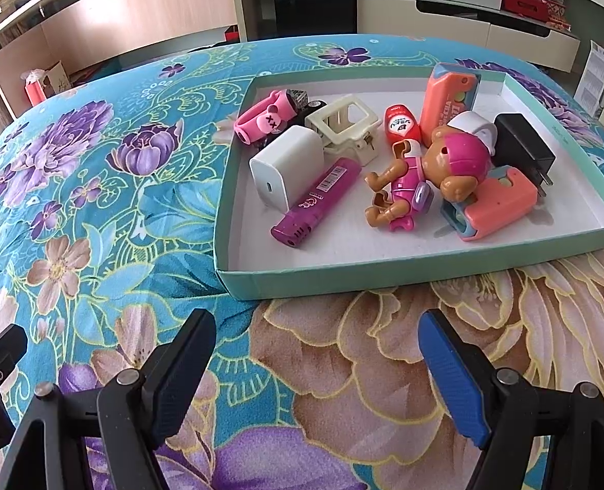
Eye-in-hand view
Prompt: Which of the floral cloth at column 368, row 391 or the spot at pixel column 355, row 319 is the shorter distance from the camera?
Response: floral cloth at column 368, row 391

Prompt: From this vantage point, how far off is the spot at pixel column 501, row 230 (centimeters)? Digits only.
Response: 18.0

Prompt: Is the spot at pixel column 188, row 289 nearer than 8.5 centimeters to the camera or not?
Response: no

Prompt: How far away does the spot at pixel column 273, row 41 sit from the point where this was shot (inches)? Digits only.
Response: 15.9

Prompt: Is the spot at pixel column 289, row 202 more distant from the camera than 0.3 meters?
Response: no

